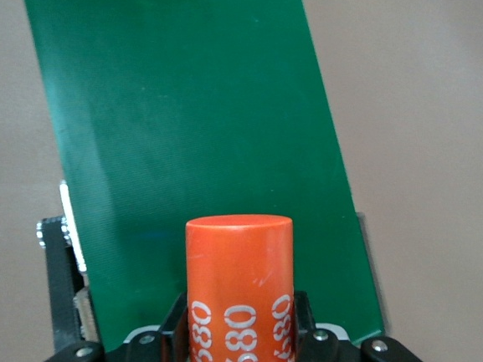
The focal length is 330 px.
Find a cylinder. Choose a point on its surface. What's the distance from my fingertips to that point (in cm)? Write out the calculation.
Where the fingertips would meet: pixel (243, 309), depth ≈ 16.4 cm
Cylinder: pixel (239, 254), depth ≈ 12.1 cm
Forward = object depth − fingertip depth = 12.1 − 16.4 = -4.3 cm
Right of the fingertips ≈ 0.1 cm
Down from the fingertips ≈ -3.7 cm
Distance = √(forward² + right² + down²) = √((-4.3)² + 0.1² + (-3.7)²) = 5.7 cm
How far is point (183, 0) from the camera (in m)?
0.18
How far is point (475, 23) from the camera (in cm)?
32.5
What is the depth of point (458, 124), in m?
0.31
